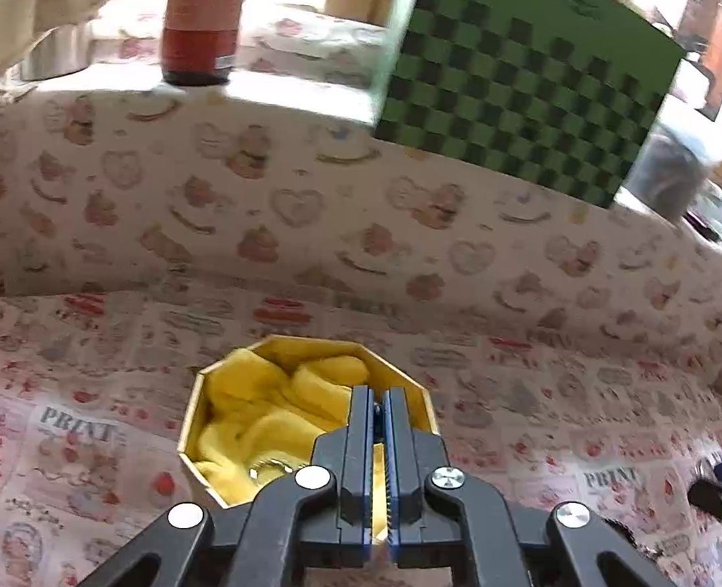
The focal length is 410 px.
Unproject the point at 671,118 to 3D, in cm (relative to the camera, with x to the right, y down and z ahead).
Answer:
(27.0, -15.3, 25.4)

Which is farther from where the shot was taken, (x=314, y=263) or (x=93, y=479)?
(x=314, y=263)

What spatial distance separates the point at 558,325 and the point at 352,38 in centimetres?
31.6

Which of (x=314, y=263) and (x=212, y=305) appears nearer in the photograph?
(x=212, y=305)

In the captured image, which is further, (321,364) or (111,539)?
(321,364)

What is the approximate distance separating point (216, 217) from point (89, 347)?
0.434 feet

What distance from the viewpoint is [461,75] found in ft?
0.623

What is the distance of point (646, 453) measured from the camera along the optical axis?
24.9cm

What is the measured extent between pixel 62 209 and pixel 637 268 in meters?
0.493

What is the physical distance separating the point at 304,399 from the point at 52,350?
19.0 cm

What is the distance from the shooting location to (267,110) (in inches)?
8.97

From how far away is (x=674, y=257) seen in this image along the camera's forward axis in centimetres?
29.5

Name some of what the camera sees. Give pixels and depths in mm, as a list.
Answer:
- green checkered box [527, 69]: 184 mm
- octagonal gold box [196, 413]: 177 mm
- padded printed wall [308, 208]: 271 mm
- brown bottle [203, 14]: 201 mm

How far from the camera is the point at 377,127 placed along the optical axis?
0.212 metres

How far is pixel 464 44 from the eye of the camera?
7.00 inches

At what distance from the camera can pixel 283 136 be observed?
23.7 cm

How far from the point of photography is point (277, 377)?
0.223 m

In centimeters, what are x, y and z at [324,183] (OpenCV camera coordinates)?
(-2.4, -7.2, 25.9)
